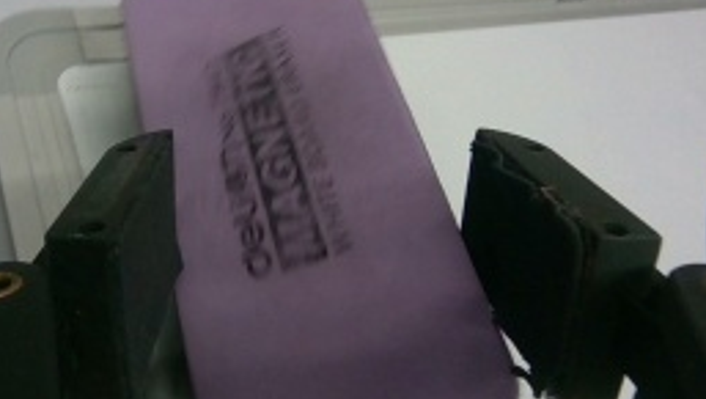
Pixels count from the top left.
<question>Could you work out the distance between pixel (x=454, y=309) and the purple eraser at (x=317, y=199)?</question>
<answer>around 2.6 cm</answer>
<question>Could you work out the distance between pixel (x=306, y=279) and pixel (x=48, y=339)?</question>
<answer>around 4.2 cm</answer>
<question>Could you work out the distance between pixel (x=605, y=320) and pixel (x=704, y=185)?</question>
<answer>around 17.6 cm</answer>
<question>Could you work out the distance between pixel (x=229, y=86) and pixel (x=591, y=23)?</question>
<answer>around 19.3 cm</answer>
